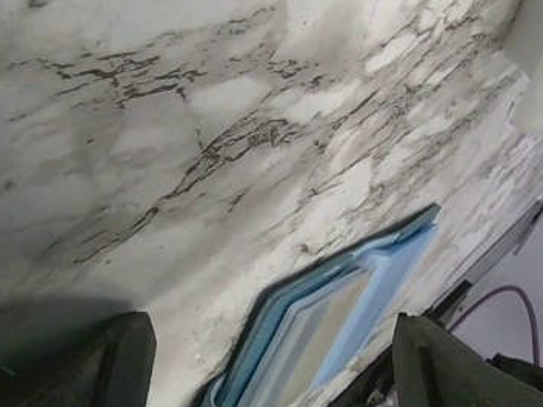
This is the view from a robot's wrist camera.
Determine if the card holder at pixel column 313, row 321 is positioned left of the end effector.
nope
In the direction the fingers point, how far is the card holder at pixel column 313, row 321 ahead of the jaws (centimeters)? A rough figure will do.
5
